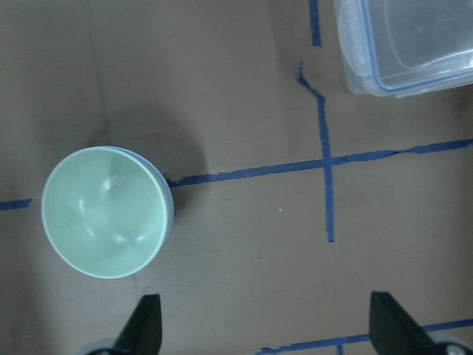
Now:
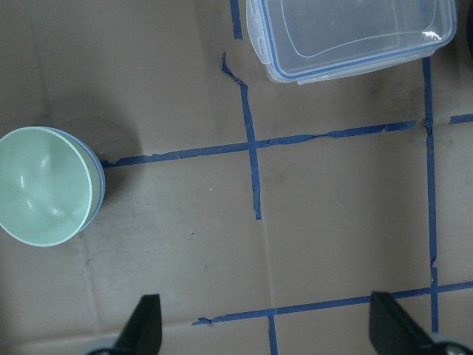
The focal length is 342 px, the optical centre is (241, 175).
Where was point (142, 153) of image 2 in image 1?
[207, 171]
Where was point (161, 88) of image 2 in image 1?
[230, 100]
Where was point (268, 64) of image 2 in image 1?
[365, 76]
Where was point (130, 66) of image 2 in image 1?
[196, 76]
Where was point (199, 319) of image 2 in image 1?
[262, 349]
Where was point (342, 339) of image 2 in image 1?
out of view
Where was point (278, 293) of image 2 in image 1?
[349, 321]
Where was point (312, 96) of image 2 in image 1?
[394, 109]
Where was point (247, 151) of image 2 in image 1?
[321, 169]
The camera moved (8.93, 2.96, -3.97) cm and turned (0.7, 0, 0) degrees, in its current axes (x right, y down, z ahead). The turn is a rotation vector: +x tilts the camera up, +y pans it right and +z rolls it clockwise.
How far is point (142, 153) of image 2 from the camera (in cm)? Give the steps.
Match in image 1: (207, 171)
Lens distortion: small
Corrected for the turn = (207, 171) rotated by (-0.7, 0, 0) degrees = (207, 175)
Parallax in x = 207 − 142 = 65 px
Pixels from centre = 207 − 241 = -34 px
Depth = (focal length × move right − pixels from centre × move ahead) / parallax = (342 × 8.93 − (-34) × (-3.97)) / 65 = (3054.06 − 134.98) / 65 = 2919.08 / 65 = 44.9 cm
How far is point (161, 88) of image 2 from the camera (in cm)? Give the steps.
Match in image 1: (230, 100)
Lens distortion: small
Corrected for the turn = (230, 100) rotated by (-0.7, 0, 0) degrees = (230, 104)
Parallax in x = 230 − 161 = 69 px
Pixels from centre = 230 − 241 = -11 px
Depth = (focal length × move right − pixels from centre × move ahead) / parallax = (342 × 8.93 − (-11) × (-3.97)) / 69 = (3054.06 − 43.67) / 69 = 3010.39 / 69 = 43.6 cm
